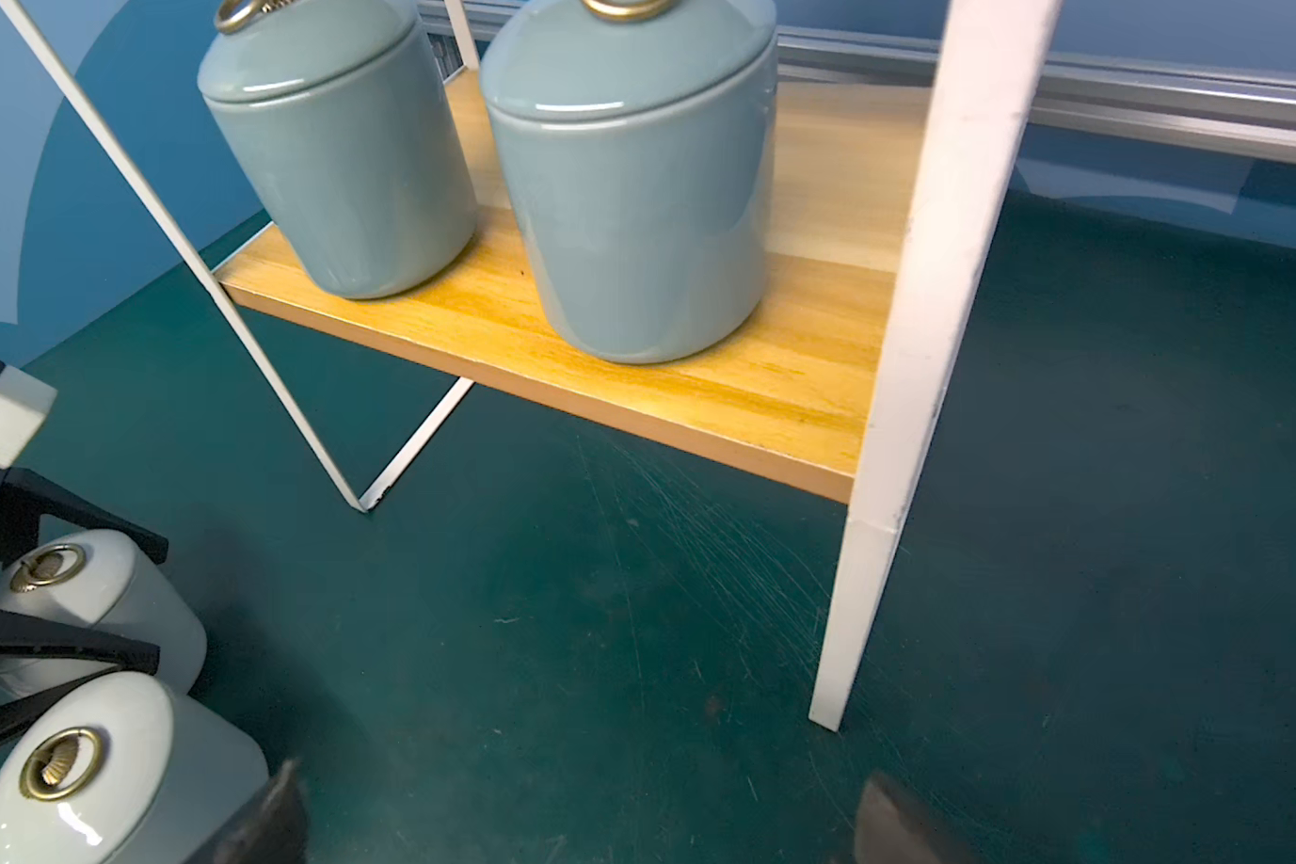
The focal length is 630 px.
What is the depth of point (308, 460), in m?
0.451
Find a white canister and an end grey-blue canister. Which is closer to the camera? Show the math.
White canister: pixel (124, 779), depth: about 23.8 cm
End grey-blue canister: pixel (319, 81), depth: about 19.5 cm
Compare the depths: 19.5 < 23.8
Closer to the camera: end grey-blue canister
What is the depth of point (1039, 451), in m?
0.348
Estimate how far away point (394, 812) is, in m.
0.294
